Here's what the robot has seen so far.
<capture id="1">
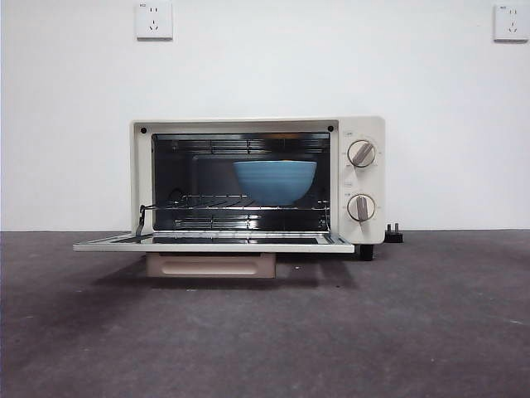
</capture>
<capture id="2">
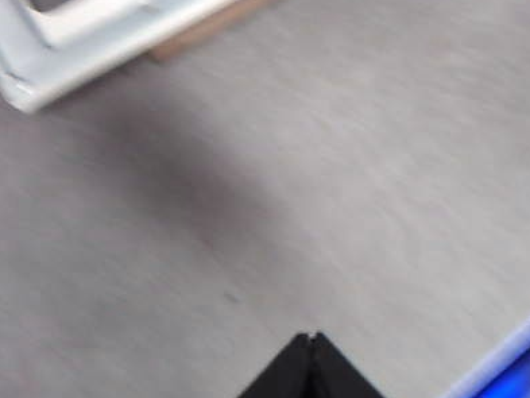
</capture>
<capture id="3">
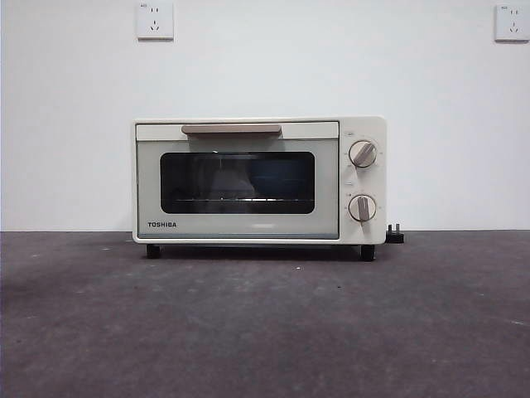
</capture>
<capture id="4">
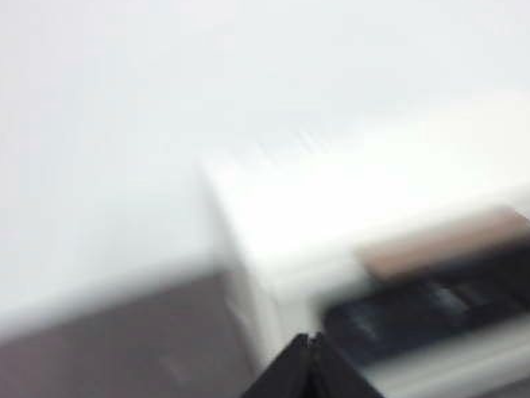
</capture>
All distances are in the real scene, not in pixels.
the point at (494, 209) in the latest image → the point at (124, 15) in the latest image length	44.7 cm
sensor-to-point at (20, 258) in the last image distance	75.2 cm
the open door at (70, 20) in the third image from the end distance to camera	33.4 cm
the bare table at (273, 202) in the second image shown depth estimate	34.5 cm
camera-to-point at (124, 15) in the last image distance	68.4 cm
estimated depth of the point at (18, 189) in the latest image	72.8 cm
